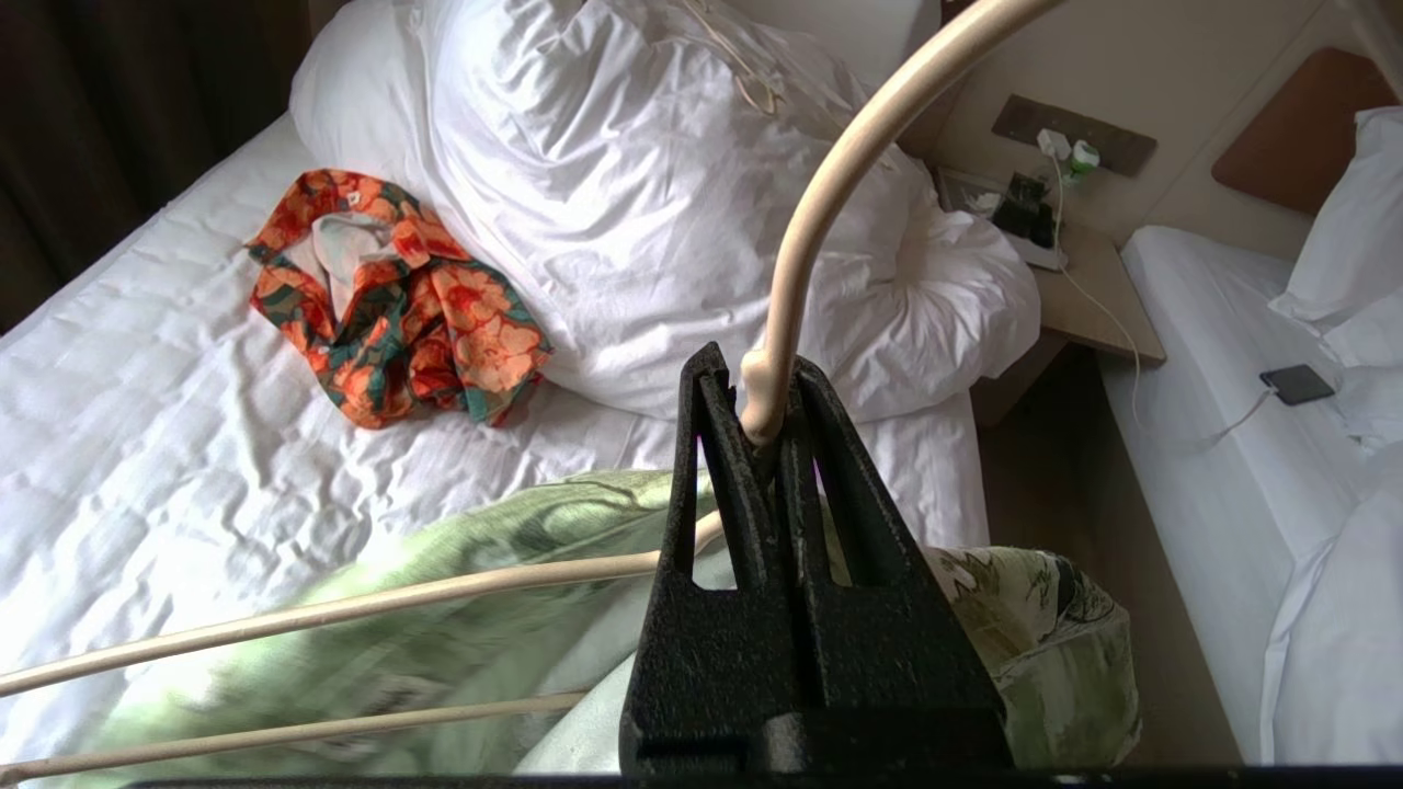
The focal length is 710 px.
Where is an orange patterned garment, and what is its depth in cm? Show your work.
Position in the image: (407, 321)
Edge pixels: (320, 384), (454, 240)
Apparent size = sqrt((454 - 320)^2 + (384 - 240)^2) = 197 px
True size: about 22.8 cm
Distance = focal length * true size / apparent size = 710 * 22.8 / 197 = 82.2 cm
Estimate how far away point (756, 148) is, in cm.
81.8
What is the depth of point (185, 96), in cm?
153.3
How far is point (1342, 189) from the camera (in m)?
1.38
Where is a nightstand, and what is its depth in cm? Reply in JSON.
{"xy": [1079, 324], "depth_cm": 139.8}
